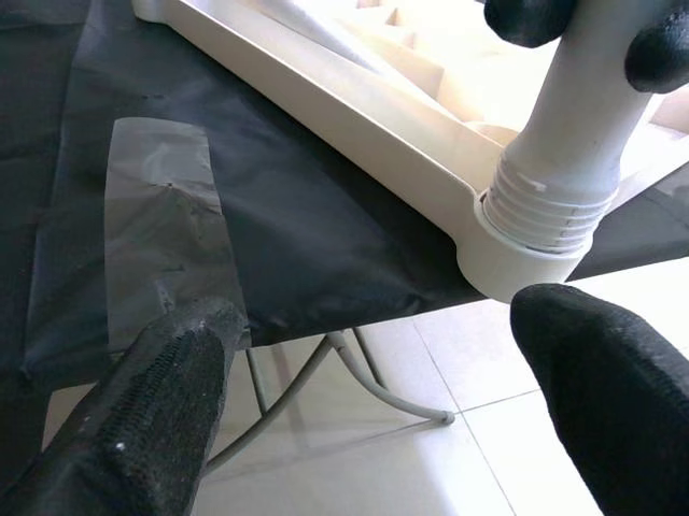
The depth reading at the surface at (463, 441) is 83.7cm.
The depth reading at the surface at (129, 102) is 29.9cm.
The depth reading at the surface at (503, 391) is 91.5cm.
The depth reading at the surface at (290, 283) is 20.3cm.
